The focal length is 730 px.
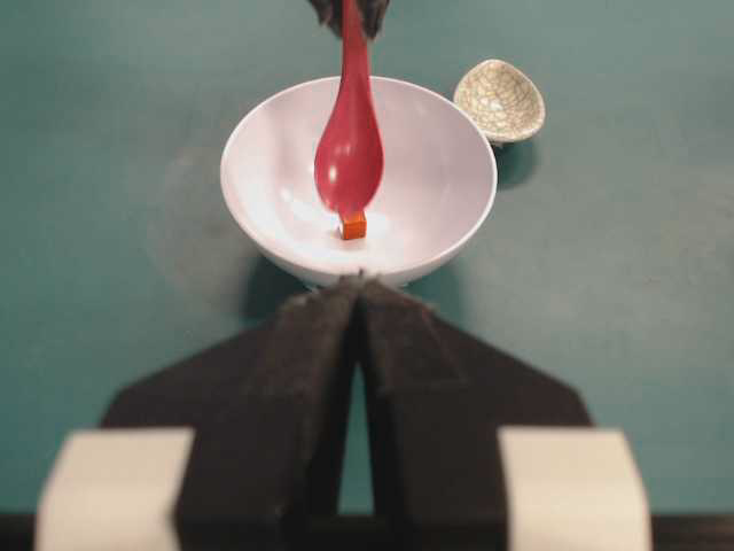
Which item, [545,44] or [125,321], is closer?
[125,321]

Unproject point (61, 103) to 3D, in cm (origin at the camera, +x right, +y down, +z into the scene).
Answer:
(-15.4, -8.8, 38.2)

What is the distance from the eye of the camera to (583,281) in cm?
31.9

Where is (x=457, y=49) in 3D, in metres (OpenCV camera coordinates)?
(0.059, -0.126, 0.417)

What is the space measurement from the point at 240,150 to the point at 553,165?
16.5 centimetres

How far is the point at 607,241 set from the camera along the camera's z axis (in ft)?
1.094

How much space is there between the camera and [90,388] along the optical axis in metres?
0.283

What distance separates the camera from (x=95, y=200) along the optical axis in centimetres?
34.2

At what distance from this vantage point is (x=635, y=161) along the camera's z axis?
1.200 feet

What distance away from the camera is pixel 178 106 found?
0.382 metres

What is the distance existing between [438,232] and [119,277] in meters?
0.139

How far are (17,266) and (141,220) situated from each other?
5.6cm

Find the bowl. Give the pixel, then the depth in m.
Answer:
(436, 219), 0.295 m

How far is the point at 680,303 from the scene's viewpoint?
1.027 feet

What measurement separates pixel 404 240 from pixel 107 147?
0.163 m

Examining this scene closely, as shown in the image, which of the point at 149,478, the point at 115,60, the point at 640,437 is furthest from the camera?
the point at 115,60

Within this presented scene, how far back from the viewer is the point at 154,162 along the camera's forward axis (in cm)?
35.7

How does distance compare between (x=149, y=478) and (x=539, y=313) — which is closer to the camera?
(x=149, y=478)
